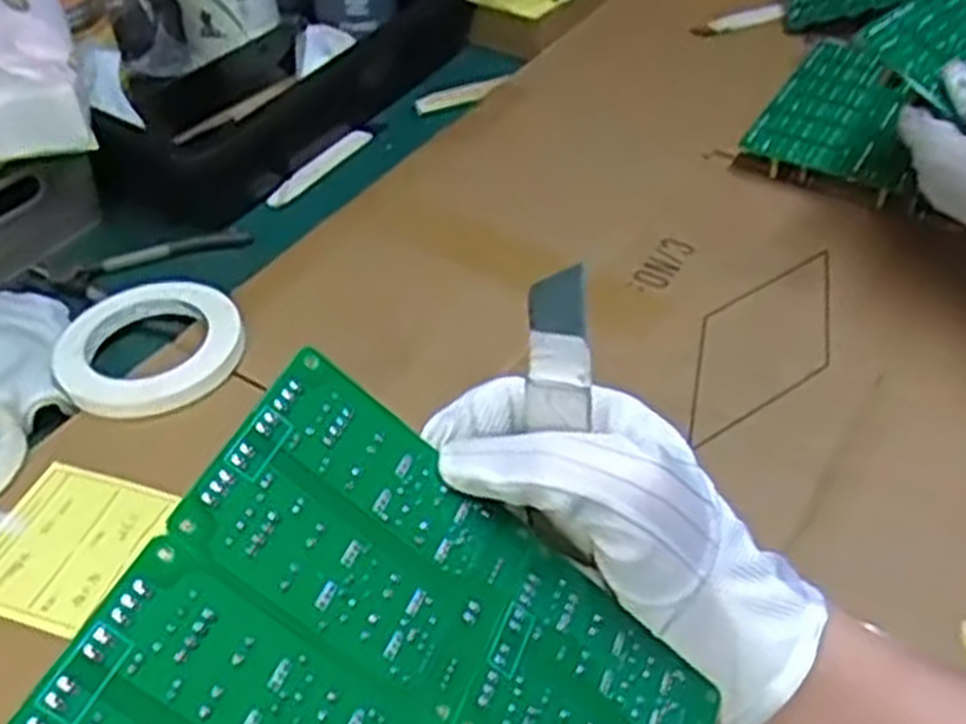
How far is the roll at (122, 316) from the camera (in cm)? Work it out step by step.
Endpoints: (52, 378), (243, 324)
Real span ≈ 12.7 cm
Span in pixels = √((243 − 52)² + (378 − 324)²) = 198 px
Focal length ≈ 1000 px
Depth = focal length × real span / span in pixels = 1000 × 12.7 / 198 = 64.1 cm
